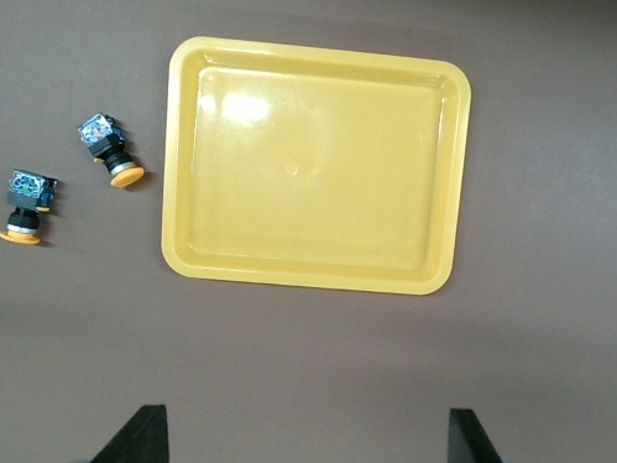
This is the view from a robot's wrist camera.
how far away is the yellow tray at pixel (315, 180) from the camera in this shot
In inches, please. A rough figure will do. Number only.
22
